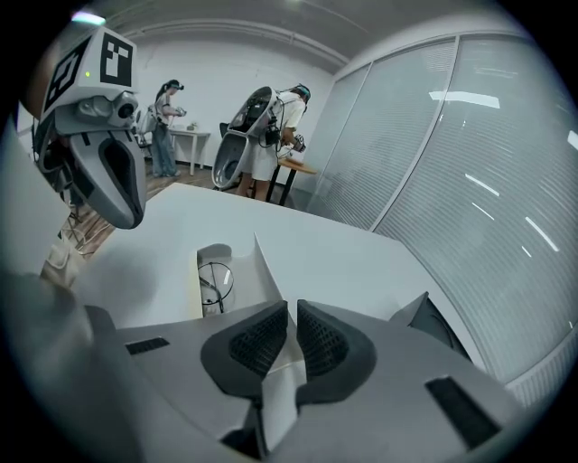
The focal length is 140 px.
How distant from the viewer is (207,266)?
0.574ft

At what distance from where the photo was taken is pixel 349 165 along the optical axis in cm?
126.6

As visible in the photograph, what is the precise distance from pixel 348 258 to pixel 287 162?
1.476 metres

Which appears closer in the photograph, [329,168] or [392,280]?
[392,280]

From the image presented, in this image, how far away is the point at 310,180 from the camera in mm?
2151

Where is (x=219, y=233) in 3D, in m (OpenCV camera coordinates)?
(-0.138, 0.001, 0.244)

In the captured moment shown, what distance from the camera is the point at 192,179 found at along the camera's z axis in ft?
7.082

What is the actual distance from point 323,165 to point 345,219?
1.015 meters

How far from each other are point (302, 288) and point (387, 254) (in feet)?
1.350

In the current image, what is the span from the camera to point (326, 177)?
1674 mm

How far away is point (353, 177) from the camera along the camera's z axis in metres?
1.180

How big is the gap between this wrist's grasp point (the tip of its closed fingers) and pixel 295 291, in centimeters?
10.7

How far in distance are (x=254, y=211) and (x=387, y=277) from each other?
0.410 m

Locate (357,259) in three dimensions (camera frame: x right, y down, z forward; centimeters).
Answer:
(17.4, 7.0, 34.6)

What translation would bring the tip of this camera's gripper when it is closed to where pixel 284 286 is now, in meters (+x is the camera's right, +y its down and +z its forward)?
(-0.006, 0.030, 0.100)

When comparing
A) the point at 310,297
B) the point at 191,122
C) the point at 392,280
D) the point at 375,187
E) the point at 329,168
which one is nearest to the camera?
the point at 310,297

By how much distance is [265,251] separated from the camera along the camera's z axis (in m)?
0.251

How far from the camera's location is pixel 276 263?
0.238m

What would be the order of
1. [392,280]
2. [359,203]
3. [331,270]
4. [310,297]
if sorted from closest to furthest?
[310,297], [331,270], [392,280], [359,203]

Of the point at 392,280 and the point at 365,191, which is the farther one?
the point at 365,191

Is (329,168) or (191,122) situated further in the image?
(191,122)

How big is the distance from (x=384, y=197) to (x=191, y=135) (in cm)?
315.7

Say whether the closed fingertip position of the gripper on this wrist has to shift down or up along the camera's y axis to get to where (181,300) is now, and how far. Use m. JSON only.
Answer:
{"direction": "down", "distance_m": 0.029}

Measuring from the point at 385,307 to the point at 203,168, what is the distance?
11.985 feet

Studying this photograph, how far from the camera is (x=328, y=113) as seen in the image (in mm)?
1946

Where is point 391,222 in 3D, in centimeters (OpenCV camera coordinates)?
(62.1, -6.4, 75.2)

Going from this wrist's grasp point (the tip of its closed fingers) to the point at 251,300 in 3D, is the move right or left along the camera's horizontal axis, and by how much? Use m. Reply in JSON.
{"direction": "left", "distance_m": 0.047}
